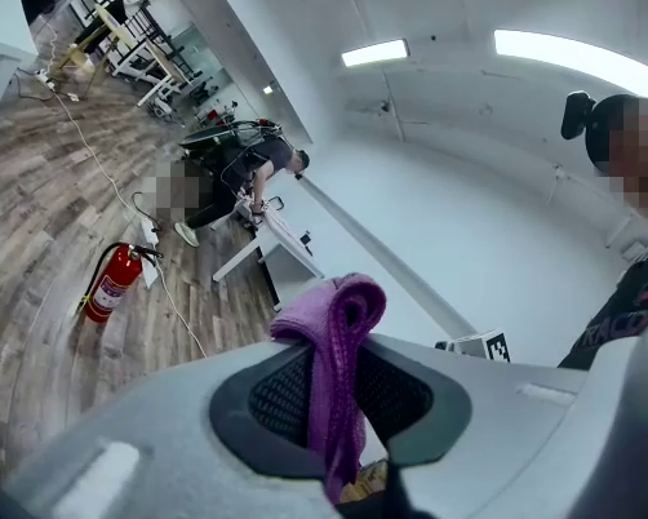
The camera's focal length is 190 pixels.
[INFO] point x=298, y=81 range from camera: 274.7 centimetres
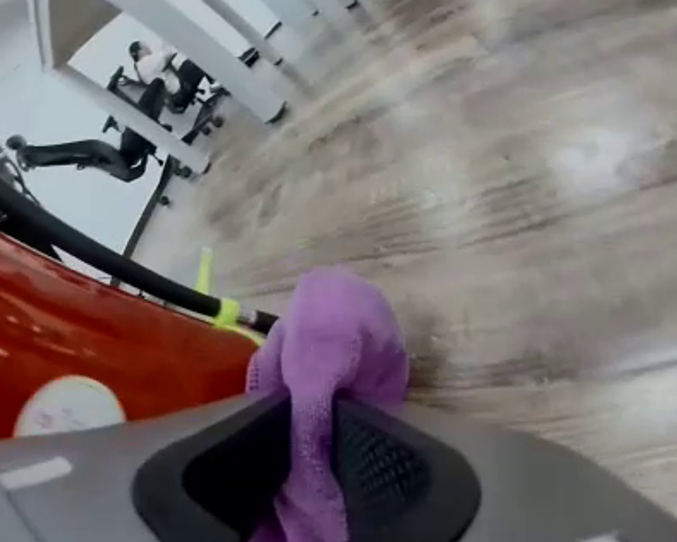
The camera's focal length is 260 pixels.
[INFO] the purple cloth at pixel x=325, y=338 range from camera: 10.7 centimetres
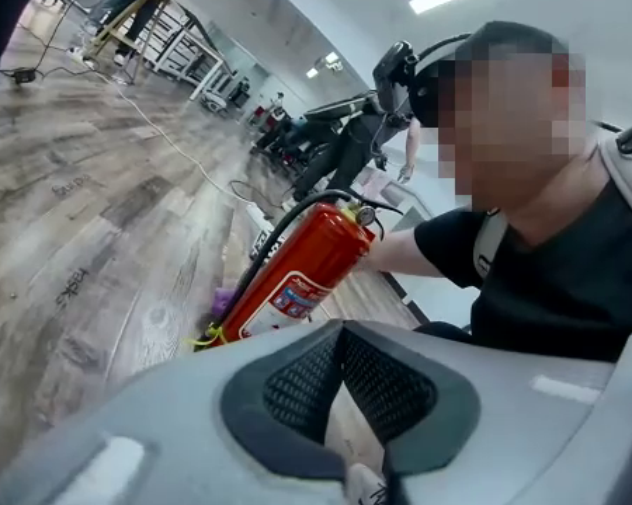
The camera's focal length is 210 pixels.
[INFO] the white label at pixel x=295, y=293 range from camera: 35.2 centimetres
